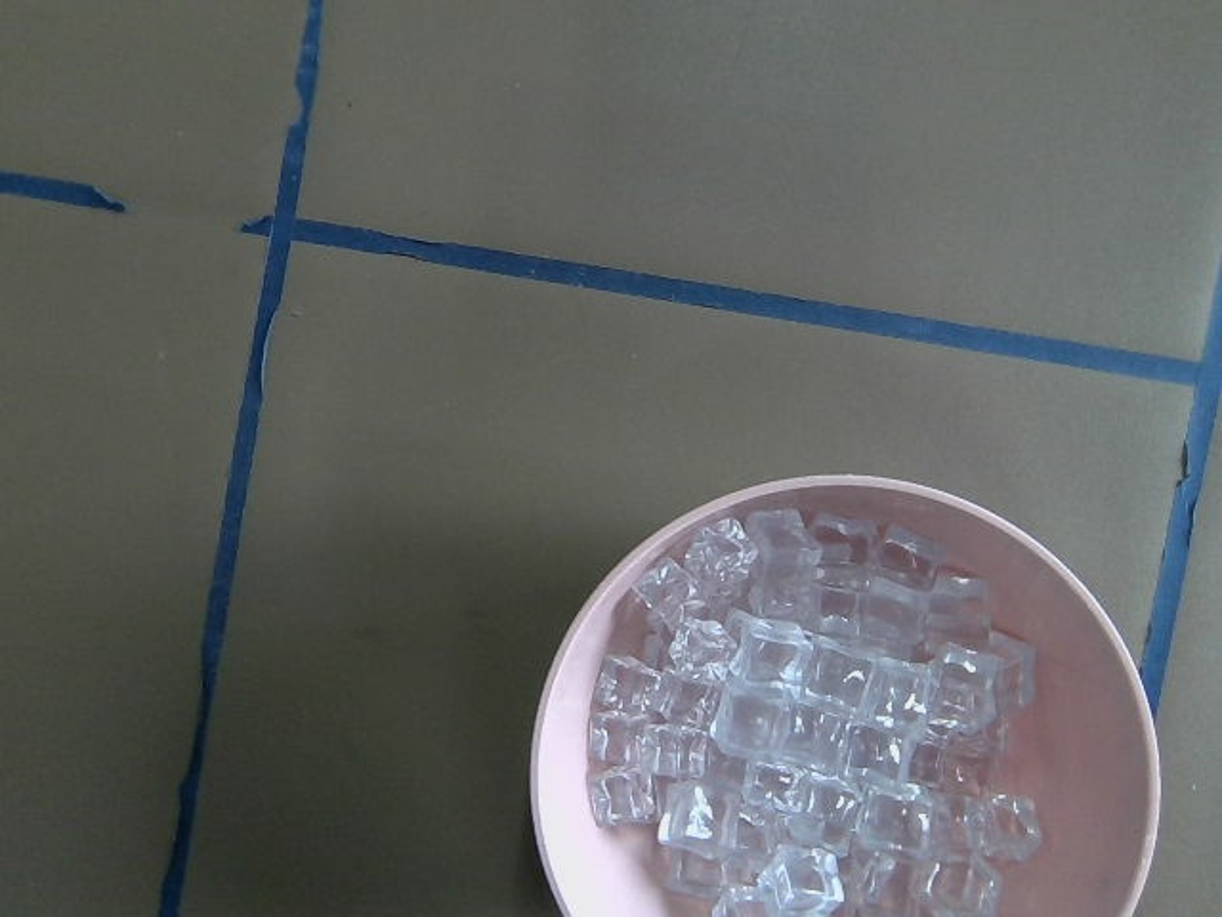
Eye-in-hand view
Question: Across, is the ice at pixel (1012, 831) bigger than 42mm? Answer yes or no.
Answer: No.

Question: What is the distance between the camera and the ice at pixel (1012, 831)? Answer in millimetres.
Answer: Around 326mm.

